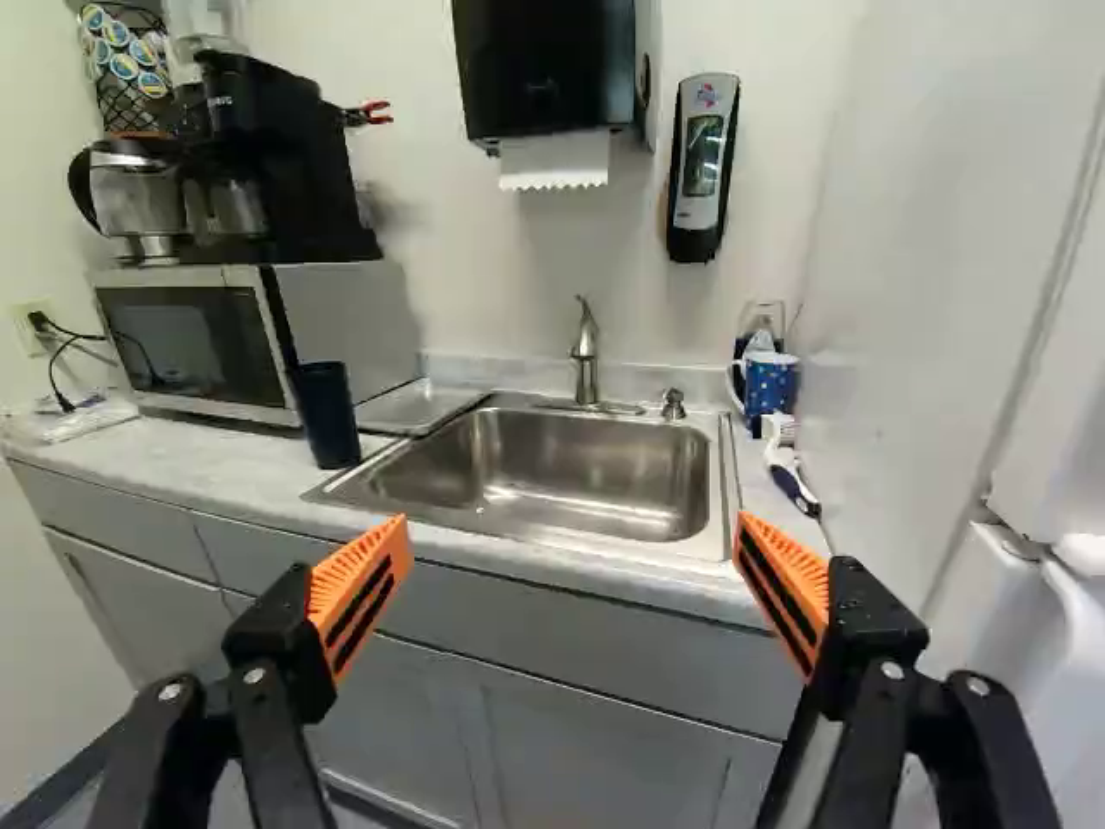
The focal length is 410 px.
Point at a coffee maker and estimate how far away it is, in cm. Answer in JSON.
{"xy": [266, 180], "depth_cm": 75.8}
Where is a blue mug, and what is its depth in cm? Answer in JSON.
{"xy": [769, 372], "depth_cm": 72.8}
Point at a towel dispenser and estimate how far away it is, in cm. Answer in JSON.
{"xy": [546, 68], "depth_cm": 61.5}
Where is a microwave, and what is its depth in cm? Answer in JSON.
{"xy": [209, 341], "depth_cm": 74.8}
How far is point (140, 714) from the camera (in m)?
0.092
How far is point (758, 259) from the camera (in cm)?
80.1
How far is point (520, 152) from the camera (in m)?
0.704
